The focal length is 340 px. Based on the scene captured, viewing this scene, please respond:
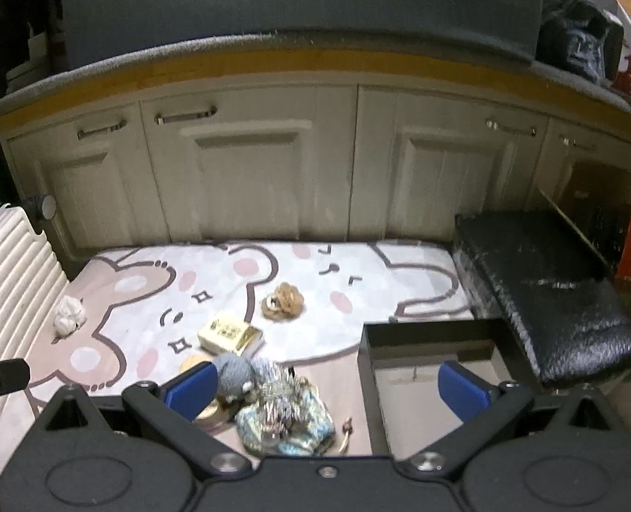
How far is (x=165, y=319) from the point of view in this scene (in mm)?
479

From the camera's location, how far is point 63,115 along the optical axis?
1.455ft

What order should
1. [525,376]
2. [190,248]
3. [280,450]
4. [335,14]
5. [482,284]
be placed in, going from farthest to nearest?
1. [190,248]
2. [482,284]
3. [335,14]
4. [525,376]
5. [280,450]

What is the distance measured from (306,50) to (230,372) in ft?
1.36

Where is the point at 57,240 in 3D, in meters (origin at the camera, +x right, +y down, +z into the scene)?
(-0.586, -0.047, 0.615)

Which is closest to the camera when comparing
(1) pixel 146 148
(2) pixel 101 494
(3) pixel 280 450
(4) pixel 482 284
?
(2) pixel 101 494

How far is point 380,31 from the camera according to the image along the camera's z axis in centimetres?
37.7

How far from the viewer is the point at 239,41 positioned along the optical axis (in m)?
0.39

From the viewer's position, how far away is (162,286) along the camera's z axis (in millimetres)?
540

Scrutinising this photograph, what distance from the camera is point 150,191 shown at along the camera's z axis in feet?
1.88

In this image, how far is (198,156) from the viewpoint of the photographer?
0.54 meters

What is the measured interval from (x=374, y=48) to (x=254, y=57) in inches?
6.39

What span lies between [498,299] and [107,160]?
685mm

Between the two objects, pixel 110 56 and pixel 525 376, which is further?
pixel 110 56

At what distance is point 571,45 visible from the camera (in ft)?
1.40

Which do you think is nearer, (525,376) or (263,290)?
(525,376)

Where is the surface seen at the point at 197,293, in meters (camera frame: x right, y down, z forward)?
(-0.191, 0.059, 0.526)

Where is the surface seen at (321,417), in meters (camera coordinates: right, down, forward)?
(0.005, 0.170, 0.332)

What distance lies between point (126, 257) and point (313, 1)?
54.9 centimetres

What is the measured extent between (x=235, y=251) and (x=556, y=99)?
626mm

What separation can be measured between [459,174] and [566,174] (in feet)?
0.81

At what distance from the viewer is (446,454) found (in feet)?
0.18

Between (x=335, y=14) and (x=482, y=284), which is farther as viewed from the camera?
(x=482, y=284)
